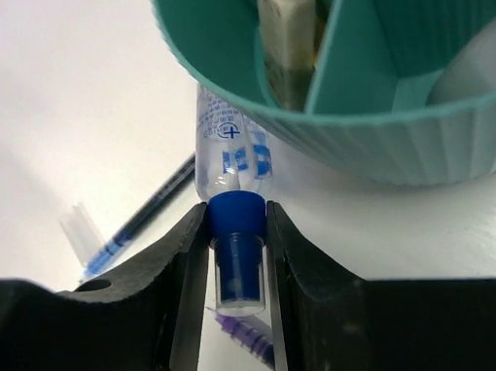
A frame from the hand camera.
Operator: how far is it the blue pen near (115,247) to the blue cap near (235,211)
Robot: 12.2 cm.
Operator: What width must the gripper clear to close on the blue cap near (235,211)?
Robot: 2.0 cm.
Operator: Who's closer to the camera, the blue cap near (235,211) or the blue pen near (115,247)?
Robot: The blue cap.
